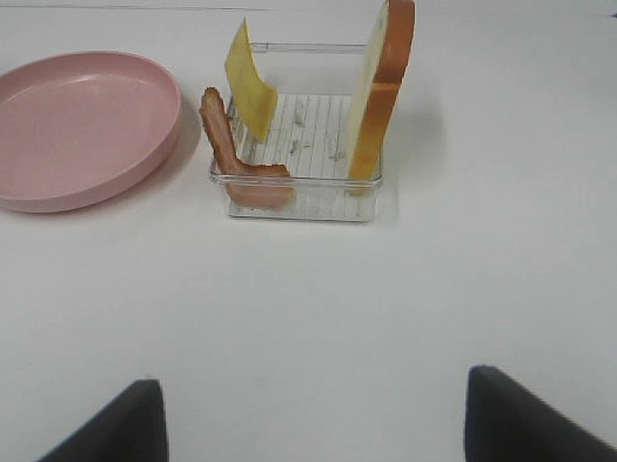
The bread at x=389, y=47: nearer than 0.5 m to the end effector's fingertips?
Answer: yes
